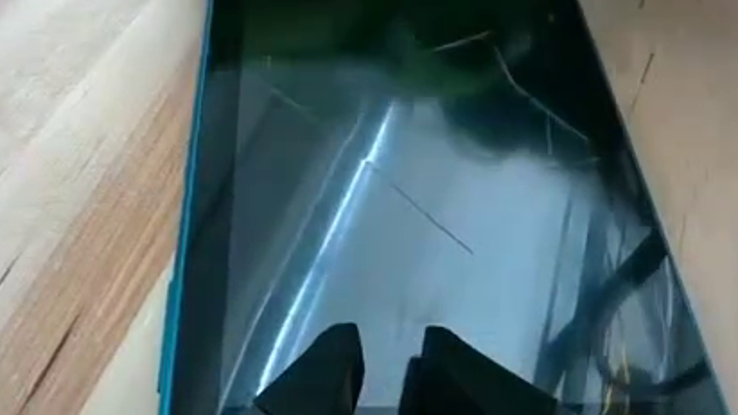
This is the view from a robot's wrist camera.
<question>Checking: how far is the surface at (584, 331) from my camera right now in inches?</question>
<answer>4.6 in.</answer>
<question>Checking: how far is the surface at (471, 372) from my camera right now in inches?</question>
<answer>3.3 in.</answer>
<question>Checking: how far is the surface at (465, 374) from my camera right now in inches?</question>
<answer>3.3 in.</answer>
